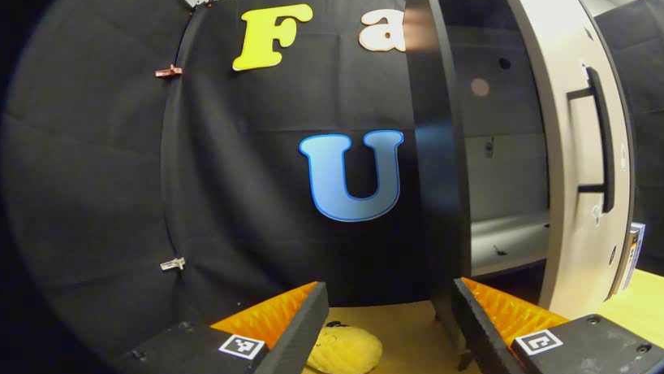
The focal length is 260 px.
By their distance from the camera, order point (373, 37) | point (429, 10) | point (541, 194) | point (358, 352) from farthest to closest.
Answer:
point (373, 37), point (541, 194), point (358, 352), point (429, 10)

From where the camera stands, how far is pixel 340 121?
2.601ft

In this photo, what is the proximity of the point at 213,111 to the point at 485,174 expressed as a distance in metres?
0.874

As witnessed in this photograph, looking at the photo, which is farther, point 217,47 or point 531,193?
point 217,47

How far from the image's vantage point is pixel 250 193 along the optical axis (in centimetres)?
81.2

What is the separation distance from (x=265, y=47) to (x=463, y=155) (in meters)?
0.822

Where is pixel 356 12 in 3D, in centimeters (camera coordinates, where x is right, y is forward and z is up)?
(5.9, 78.0, 74.6)

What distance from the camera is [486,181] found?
579 mm

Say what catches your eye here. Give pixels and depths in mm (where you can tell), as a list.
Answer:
- table (395, 369)
- cabinet (435, 135): 394 mm

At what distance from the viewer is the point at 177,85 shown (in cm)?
79.2

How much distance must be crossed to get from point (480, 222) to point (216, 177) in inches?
31.93

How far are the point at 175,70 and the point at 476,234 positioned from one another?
113.8 centimetres

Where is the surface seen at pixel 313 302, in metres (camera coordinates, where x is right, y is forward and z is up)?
(-0.013, 0.133, -0.073)

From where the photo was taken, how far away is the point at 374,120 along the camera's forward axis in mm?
789

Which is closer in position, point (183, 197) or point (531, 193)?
point (531, 193)

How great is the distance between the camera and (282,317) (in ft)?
0.374

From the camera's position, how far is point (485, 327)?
0.264 feet

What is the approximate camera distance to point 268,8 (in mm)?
781
